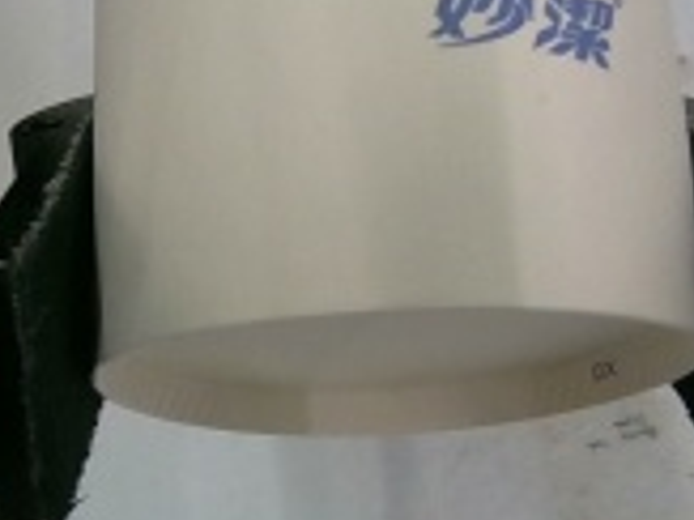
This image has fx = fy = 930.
The distance between the lens and the surface at (236, 185) is 7.4 cm.
Along the camera's viewing axis, the surface at (151, 449) is 20.7 cm out.
The surface at (312, 513) and the surface at (598, 36) are 14.6 cm apart.
Going straight from the surface at (236, 185) to the surface at (151, 449) covers 14.6 cm.
The z-distance from the camera to the surface at (598, 36) is 7.9 cm.
In camera coordinates, the surface at (312, 513) has a depth of 20.2 cm.
distance from the surface at (496, 159) to the surface at (163, 168) is roughly 2.8 cm
